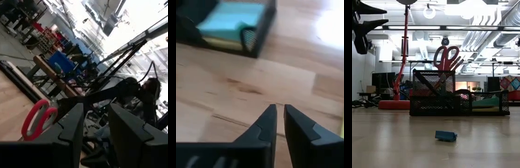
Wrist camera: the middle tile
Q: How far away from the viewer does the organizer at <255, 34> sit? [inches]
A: ~7.9 inches
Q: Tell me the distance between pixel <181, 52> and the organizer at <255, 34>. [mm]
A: ~119 millimeters
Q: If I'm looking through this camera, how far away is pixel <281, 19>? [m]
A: ~0.259 meters
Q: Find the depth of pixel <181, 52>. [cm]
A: ~23.5 centimeters
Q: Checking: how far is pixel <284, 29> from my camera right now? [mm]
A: ~245 millimeters
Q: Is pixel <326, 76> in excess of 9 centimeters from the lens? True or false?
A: true
